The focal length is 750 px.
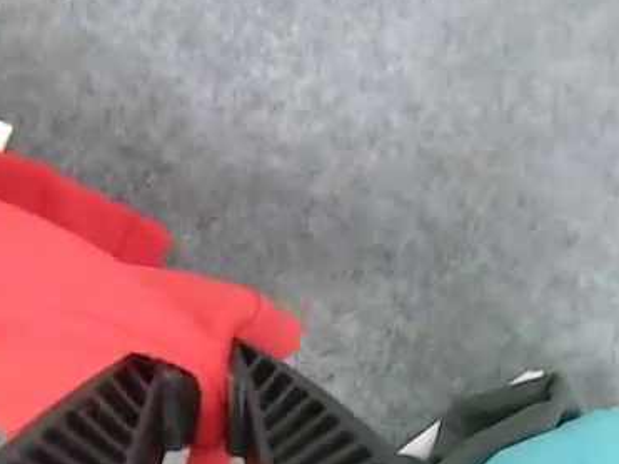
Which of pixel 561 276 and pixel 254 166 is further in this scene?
pixel 561 276

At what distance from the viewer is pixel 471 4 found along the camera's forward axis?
371mm

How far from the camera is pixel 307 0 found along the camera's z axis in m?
0.344

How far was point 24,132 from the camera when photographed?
0.298 m

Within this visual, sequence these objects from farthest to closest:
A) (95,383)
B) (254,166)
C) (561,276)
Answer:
(561,276)
(254,166)
(95,383)

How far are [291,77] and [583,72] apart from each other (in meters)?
0.154

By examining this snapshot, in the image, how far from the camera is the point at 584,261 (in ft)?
1.229

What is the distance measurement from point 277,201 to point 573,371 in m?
0.163

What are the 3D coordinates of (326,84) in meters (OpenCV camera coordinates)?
(0.007, -0.067, 0.343)

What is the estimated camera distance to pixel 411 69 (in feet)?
1.171

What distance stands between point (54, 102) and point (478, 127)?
19.5 centimetres

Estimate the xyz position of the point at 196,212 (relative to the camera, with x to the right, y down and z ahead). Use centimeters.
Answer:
(-4.8, -0.8, 31.6)

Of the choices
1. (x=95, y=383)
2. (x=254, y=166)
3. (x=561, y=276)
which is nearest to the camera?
(x=95, y=383)

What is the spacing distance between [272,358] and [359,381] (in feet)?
0.686

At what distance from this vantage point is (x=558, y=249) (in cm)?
37.1

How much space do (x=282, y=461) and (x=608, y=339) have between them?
30.8 centimetres

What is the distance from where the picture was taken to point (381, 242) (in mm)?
341

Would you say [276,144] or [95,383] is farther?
[276,144]

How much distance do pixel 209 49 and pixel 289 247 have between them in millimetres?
94

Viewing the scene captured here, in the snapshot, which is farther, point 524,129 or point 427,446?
point 524,129

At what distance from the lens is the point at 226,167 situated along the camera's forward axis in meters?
0.323

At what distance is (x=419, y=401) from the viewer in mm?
338

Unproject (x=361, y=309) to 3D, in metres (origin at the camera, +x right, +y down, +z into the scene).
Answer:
(0.023, 0.034, 0.334)
